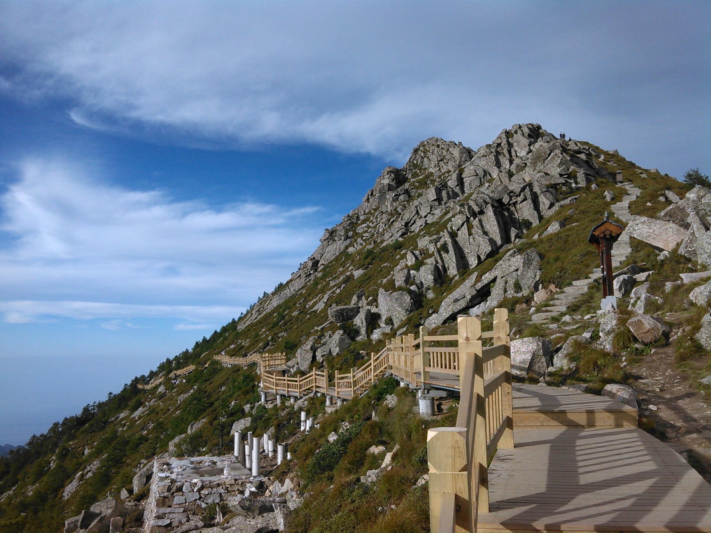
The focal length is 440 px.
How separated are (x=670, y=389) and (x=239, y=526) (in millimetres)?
12260

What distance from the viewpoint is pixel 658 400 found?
27.7 feet

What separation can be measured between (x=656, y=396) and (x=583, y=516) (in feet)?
21.7

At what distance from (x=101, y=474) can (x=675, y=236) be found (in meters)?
44.7

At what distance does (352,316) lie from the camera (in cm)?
4053

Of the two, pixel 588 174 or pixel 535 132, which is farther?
pixel 535 132

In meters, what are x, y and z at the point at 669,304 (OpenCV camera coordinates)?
(9.36, 1.12, 13.26)

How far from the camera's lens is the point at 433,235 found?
47.4m

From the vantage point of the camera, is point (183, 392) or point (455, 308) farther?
point (183, 392)

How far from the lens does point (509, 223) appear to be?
4156 centimetres

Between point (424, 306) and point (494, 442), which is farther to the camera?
point (424, 306)

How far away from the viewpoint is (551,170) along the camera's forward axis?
47.0 m

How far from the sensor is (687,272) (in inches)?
620

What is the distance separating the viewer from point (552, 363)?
12.8 m

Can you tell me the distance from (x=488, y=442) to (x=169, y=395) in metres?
64.5

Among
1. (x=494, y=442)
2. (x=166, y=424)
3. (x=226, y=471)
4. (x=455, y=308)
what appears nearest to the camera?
(x=494, y=442)

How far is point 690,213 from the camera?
19.8 m

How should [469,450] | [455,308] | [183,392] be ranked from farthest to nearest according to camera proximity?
1. [183,392]
2. [455,308]
3. [469,450]

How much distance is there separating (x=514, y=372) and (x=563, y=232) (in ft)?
74.4

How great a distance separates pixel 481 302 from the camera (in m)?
30.5

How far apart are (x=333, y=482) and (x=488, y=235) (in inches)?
1273

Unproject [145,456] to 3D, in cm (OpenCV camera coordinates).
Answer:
(-1842, 1665, 3897)

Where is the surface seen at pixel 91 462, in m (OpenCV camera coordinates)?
(-28.26, 20.98, 47.53)
